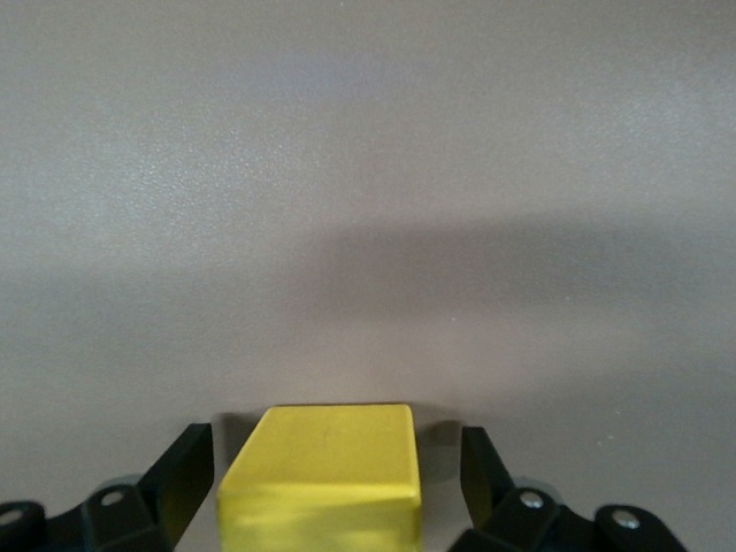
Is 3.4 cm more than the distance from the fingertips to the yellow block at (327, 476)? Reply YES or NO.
NO
